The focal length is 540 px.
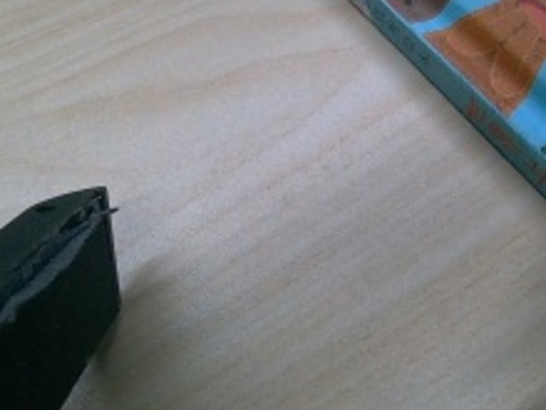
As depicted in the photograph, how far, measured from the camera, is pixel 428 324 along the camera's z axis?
9.6 cm

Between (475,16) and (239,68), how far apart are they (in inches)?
2.11

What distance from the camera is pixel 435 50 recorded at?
0.113 metres

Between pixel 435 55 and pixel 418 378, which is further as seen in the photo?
pixel 435 55

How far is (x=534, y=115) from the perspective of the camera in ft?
0.340

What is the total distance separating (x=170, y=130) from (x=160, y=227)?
0.073 ft

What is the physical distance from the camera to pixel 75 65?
0.416 ft

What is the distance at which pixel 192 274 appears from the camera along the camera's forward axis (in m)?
0.103

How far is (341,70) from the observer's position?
12.0 centimetres

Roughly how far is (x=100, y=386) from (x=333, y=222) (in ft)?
0.167

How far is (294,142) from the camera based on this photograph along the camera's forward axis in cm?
11.4

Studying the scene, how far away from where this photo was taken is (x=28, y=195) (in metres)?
0.114

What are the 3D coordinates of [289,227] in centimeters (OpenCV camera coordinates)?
(0.3, 0.4, 10.6)

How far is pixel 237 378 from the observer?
0.095 m

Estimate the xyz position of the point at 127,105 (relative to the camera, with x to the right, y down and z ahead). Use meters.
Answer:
(-0.032, -0.022, 0.121)

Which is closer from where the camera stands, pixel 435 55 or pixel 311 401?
pixel 311 401

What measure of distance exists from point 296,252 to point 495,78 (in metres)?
0.055

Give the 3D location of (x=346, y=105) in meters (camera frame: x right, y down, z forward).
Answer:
(0.016, -0.022, 0.116)

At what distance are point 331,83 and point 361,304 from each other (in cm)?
5.0
